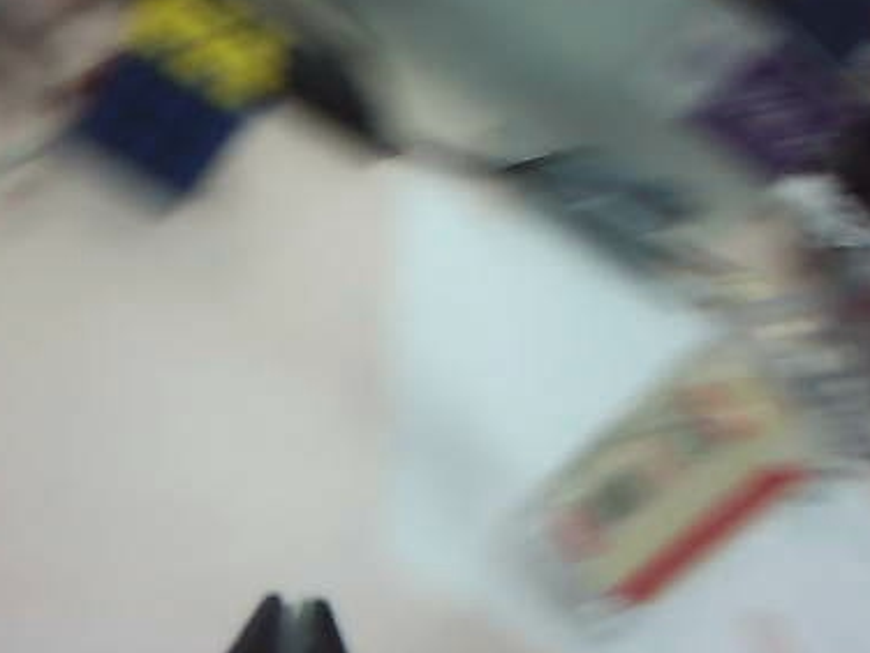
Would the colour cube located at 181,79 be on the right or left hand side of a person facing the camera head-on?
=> Right
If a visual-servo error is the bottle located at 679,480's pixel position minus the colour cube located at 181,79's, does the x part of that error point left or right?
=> Right
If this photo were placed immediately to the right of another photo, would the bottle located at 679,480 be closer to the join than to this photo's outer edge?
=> No
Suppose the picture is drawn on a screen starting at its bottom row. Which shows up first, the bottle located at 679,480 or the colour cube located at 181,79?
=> The bottle
